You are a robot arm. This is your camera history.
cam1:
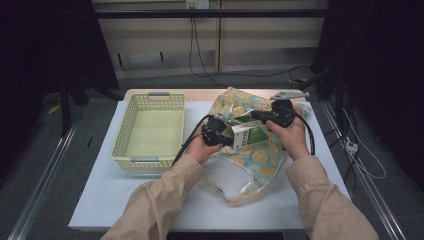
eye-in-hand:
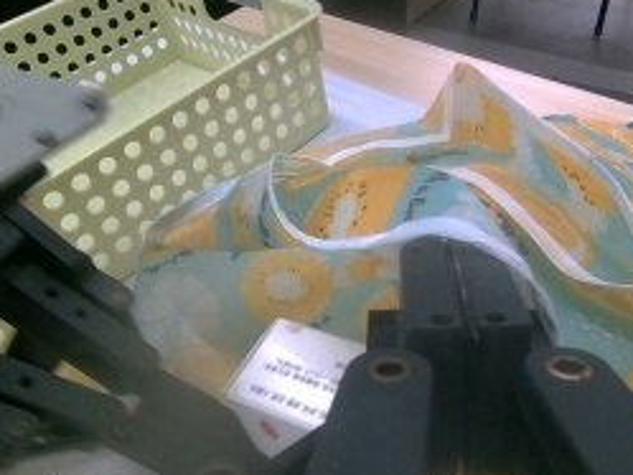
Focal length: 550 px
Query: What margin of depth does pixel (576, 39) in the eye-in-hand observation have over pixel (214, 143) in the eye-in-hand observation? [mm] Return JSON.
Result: {"value_mm": 1310}
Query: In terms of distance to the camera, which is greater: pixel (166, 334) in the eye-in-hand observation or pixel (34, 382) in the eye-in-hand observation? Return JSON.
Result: {"value": "pixel (166, 334) in the eye-in-hand observation"}
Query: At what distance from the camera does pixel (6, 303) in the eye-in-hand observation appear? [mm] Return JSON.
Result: {"value_mm": 175}
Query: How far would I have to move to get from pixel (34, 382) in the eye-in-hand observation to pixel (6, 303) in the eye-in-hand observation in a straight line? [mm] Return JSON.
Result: {"value_mm": 28}
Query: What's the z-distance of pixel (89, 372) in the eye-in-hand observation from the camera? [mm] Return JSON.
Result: {"value_mm": 184}
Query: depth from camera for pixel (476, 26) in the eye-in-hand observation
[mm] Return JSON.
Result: {"value_mm": 1825}
